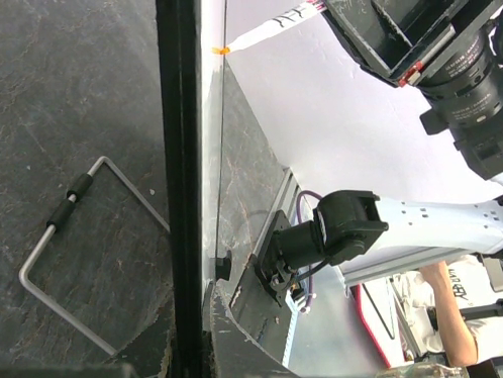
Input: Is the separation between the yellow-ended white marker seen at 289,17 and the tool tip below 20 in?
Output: yes
